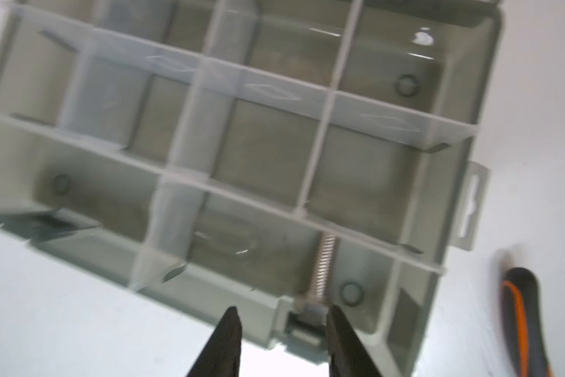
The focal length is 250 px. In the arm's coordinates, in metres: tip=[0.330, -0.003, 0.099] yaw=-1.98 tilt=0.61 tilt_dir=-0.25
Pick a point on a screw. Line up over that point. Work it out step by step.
Screw: at (322, 262)
Going straight down, the gripper lands at: (293, 270)
Offset right in the image ~ 0.019 m
Offset up in the image ~ 0.008 m
Image right, in the arm's axes = (cos(yaw), sin(yaw)) = (cos(-1.98), sin(-1.98)) = (-0.398, -0.917)
Image up, in the arm's axes = (-sin(yaw), cos(yaw)) = (0.917, -0.398)
Move = offset right * image right + offset up * image up = 0.019 * (-0.398, -0.917) + 0.008 * (0.917, -0.398) = (0.000, -0.021) m
New position = tip + move = (0.330, -0.003) + (0.000, -0.021) = (0.330, -0.024) m
Distance to move = sqrt(0.000**2 + (-0.021)**2) = 0.021 m
Lined up before the move (within 0.02 m)? 0.021 >= 0.02, so no
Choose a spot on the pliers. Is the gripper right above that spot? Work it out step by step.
Pliers: at (525, 328)
Going straight down, the gripper lands at: (293, 270)
Offset right in the image ~ 0.130 m
Offset up in the image ~ -0.023 m
Image right, in the arm's axes = (cos(yaw), sin(yaw)) = (cos(-1.98), sin(-1.98)) = (-0.398, -0.917)
Image up, in the arm's axes = (-sin(yaw), cos(yaw)) = (0.917, -0.398)
Move = offset right * image right + offset up * image up = 0.130 * (-0.398, -0.917) + (-0.023) * (0.917, -0.398) = (-0.073, -0.110) m
New position = tip + move = (0.330, -0.003) + (-0.073, -0.110) = (0.257, -0.113) m
Distance to move = sqrt((-0.073)**2 + (-0.110)**2) = 0.132 m
Lined up (within 0.02 m)? 0.132 >= 0.02, so no
